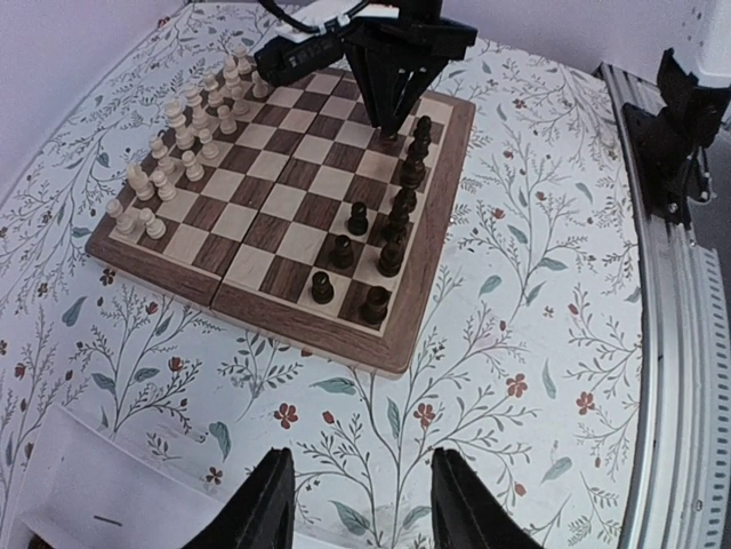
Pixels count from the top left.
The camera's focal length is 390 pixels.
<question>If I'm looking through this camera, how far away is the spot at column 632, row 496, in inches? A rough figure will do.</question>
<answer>roughly 9 inches</answer>
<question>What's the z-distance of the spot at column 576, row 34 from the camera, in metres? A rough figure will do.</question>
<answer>roughly 0.47 metres</answer>
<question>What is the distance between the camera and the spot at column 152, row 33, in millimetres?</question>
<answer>roughly 485 millimetres</answer>
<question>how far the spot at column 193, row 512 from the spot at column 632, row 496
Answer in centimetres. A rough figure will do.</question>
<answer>roughly 33 centimetres</answer>
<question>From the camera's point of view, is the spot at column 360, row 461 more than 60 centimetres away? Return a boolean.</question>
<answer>false</answer>
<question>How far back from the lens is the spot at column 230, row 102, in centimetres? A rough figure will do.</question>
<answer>roughly 36 centimetres</answer>
